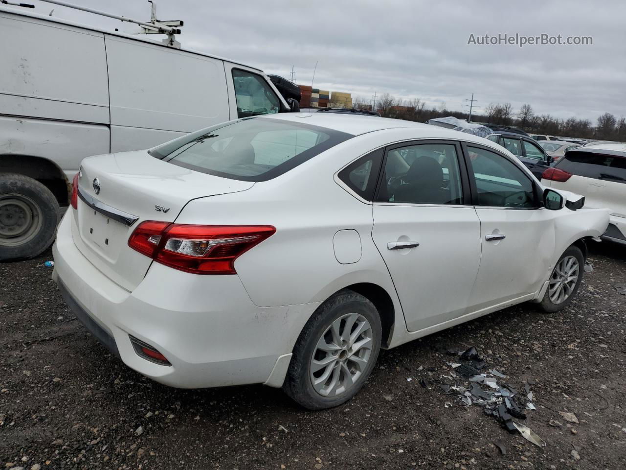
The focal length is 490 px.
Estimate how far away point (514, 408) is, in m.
3.02
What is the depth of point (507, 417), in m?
2.90
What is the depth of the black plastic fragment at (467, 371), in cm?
346.5
